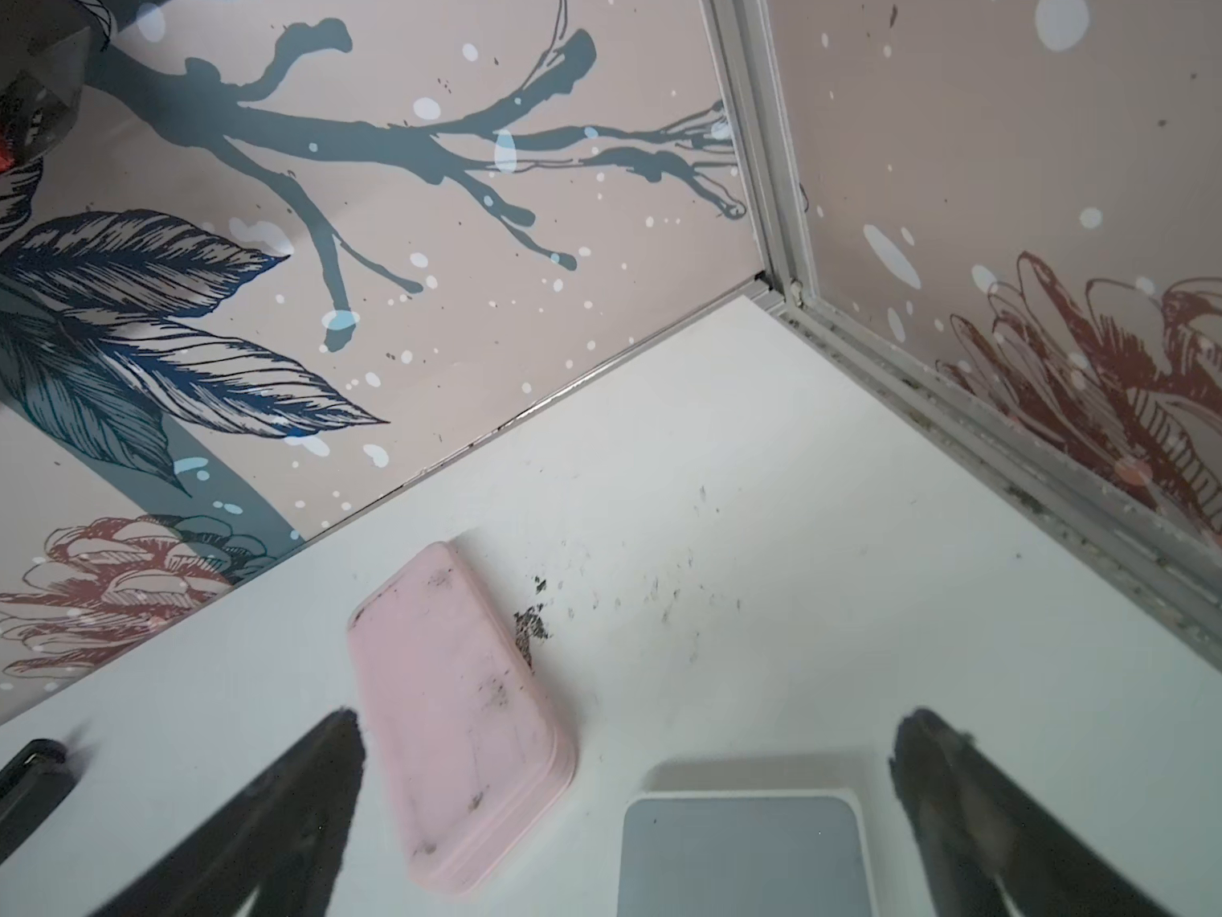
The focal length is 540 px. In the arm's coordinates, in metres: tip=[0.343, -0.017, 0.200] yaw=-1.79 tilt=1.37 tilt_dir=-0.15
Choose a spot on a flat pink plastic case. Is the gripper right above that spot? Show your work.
Flat pink plastic case: pixel (459, 730)
Going straight down, the gripper lands: below the image
Offset right in the image ≈ -0.155 m
Offset up in the image ≈ 0.090 m
Image right, in the arm's axes = (cos(yaw), sin(yaw)) = (cos(-1.79), sin(-1.79)) = (-0.217, -0.976)
Image up, in the arm's axes = (-sin(yaw), cos(yaw)) = (0.976, -0.217)
Move = offset right × image right + offset up × image up = -0.155 × (-0.217, -0.976) + 0.090 × (0.976, -0.217) = (0.121, 0.132) m
Goal = tip + move = (0.343, -0.017) + (0.121, 0.132) = (0.464, 0.115) m
Length of the move = √(0.121² + 0.132²) = 0.179 m
Lined up (within 0.02 m)? 0.179 ≥ 0.02, so no
